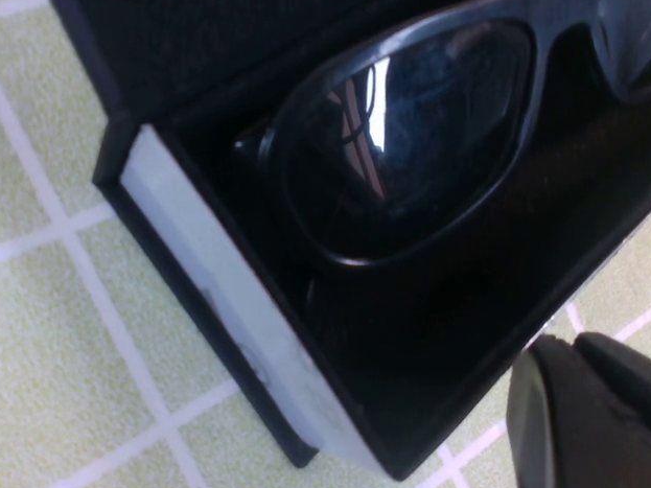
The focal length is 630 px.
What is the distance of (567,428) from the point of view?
0.08m

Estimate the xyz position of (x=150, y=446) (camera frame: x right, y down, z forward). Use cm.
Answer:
(-2.8, 3.2, 10.1)

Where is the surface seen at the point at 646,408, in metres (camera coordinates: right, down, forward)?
(0.043, 0.022, 0.085)

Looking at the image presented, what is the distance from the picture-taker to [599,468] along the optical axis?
70 mm

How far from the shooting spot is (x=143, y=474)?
100 millimetres

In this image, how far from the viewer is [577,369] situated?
0.315 ft

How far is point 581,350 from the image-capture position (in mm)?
104

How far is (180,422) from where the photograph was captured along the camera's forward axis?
10.3 cm

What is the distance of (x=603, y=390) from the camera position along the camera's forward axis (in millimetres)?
90

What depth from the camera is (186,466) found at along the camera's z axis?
10.3 centimetres

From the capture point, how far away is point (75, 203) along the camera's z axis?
10.1 centimetres

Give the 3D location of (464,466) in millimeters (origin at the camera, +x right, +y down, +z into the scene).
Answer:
(28, 44, 126)
